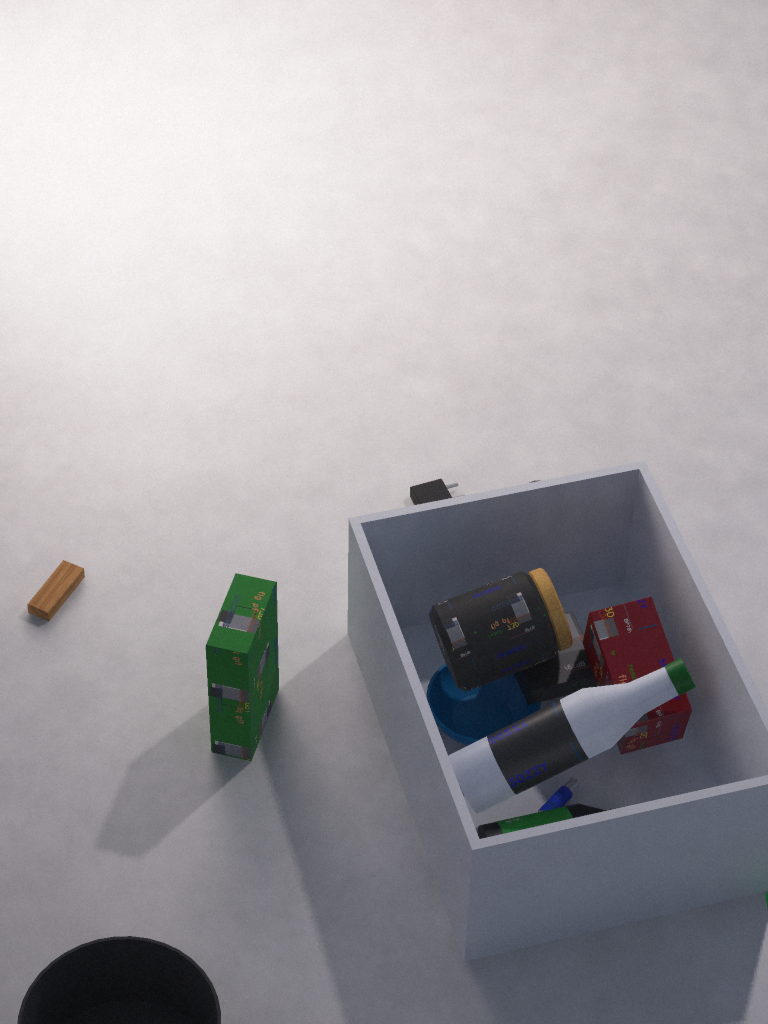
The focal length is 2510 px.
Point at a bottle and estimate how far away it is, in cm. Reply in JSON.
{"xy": [560, 736], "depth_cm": 227.4}
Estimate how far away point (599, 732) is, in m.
2.27
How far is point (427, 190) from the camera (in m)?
3.00
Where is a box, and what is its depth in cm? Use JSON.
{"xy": [243, 666], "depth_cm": 230.4}
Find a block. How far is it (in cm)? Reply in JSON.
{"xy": [56, 590], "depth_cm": 253.3}
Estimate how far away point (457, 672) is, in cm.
234.9
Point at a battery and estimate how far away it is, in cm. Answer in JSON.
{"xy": [562, 795], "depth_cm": 236.3}
